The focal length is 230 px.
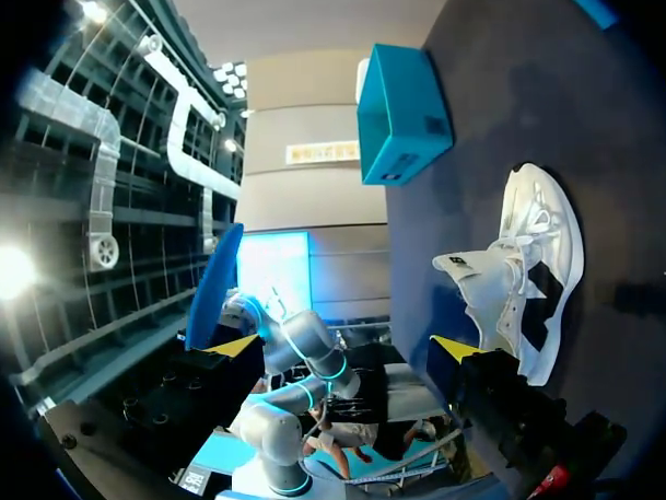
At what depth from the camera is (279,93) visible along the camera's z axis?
2.021 metres

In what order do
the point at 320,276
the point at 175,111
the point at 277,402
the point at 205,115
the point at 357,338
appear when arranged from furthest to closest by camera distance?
the point at 205,115
the point at 175,111
the point at 357,338
the point at 320,276
the point at 277,402

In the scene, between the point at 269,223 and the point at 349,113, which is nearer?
the point at 269,223

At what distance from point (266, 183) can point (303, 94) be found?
1.076m

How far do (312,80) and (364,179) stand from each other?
195.3 cm

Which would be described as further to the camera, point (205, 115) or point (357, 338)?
point (205, 115)

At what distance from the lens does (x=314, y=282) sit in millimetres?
2013

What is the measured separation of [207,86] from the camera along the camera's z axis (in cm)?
437.7

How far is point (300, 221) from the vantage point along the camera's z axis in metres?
2.028

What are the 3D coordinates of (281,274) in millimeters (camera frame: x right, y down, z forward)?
(-432, 200, 1896)

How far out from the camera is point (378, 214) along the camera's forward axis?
2.056 meters

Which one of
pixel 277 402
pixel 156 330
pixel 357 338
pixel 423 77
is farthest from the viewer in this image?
pixel 156 330

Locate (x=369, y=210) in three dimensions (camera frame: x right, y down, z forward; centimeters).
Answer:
(32.6, -36.0, 206.2)

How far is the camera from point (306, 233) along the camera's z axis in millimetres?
1923

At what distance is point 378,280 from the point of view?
207.3cm

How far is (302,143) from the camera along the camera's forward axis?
2209 mm

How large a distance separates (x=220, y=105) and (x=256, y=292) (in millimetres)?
6453

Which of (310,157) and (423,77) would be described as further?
(310,157)

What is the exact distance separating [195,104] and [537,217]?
21.454 ft

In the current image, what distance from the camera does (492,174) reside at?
297 mm

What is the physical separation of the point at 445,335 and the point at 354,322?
1.710 metres

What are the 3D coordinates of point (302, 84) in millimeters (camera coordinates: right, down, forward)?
(-342, -1718, 1940)

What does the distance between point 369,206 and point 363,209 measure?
0.205ft
